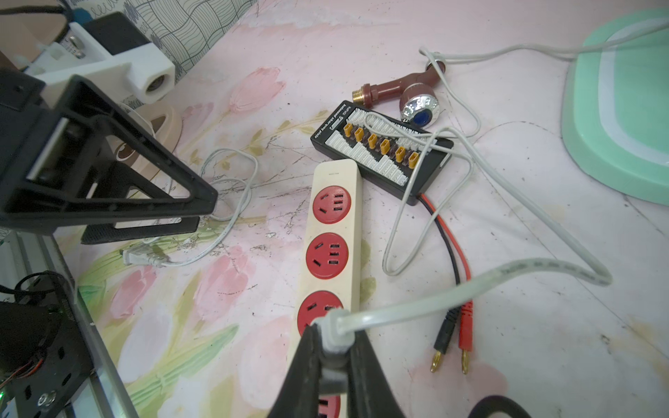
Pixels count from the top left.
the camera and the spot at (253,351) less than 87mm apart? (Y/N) N
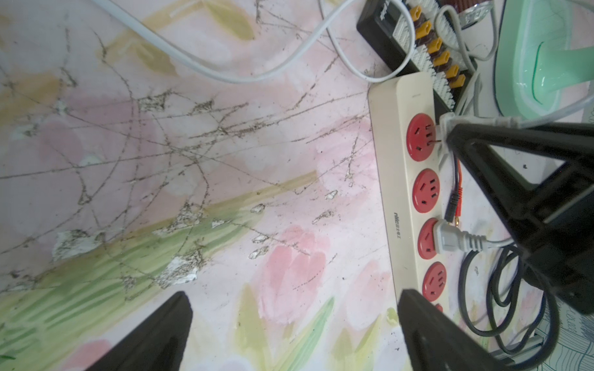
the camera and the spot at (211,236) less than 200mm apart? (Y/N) Y
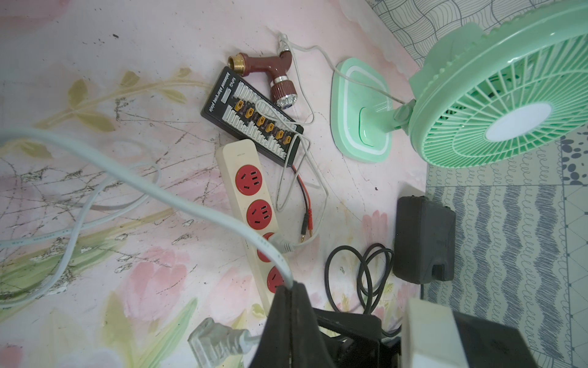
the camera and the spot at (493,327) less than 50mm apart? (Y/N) N
